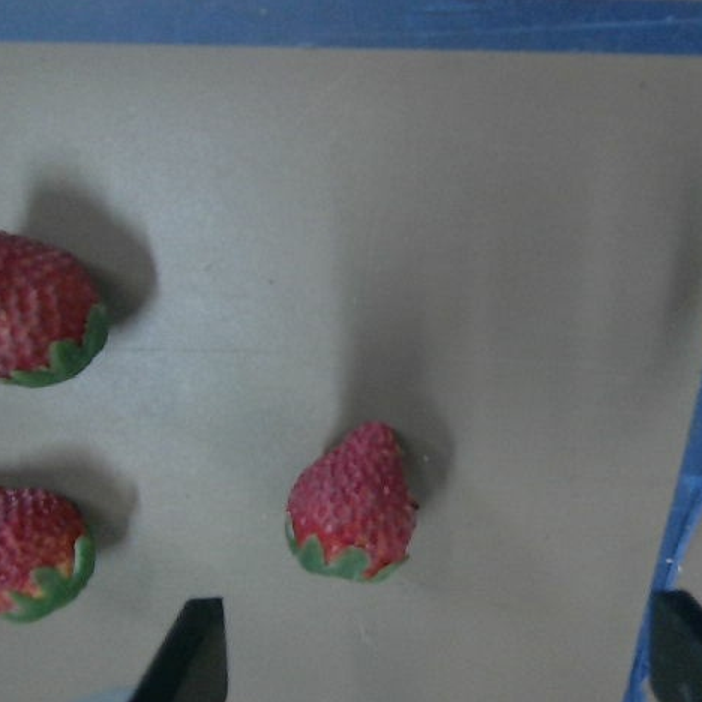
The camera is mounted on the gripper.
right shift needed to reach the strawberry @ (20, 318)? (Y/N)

N

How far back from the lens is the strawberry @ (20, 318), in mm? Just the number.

137

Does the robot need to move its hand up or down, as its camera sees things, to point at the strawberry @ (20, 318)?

up

